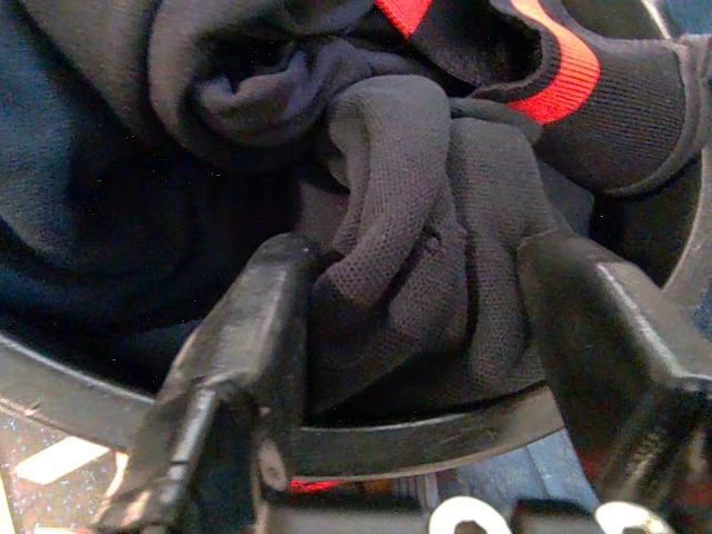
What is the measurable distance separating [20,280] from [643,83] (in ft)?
0.624

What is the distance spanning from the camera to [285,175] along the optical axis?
0.519 ft

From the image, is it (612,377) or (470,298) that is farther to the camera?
(470,298)

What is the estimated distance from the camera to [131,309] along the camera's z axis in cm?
14.4

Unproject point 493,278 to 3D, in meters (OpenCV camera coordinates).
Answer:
(0.031, 0.004, 0.098)

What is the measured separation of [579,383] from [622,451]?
0.040 feet

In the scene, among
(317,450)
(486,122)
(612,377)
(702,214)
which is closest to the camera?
(612,377)

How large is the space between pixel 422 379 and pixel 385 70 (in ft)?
0.333

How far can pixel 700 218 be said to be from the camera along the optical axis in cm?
14.8

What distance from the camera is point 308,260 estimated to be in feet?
0.268

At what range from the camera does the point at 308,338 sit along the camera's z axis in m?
0.085

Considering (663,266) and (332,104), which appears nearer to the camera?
(332,104)

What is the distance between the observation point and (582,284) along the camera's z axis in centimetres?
7.1

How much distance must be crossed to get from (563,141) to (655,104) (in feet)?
0.094

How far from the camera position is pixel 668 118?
0.471ft

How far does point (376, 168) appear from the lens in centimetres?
9.3

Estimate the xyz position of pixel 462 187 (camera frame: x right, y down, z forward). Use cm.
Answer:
(2.5, -1.7, 10.2)

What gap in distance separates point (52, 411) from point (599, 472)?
0.101 metres

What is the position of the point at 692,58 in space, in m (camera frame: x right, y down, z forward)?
(0.103, -0.061, 0.135)

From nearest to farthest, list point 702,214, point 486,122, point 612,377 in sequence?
point 612,377, point 486,122, point 702,214

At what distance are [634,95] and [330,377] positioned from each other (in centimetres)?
13.5

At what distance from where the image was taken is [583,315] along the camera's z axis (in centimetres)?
7.0

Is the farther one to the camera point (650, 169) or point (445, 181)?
point (650, 169)
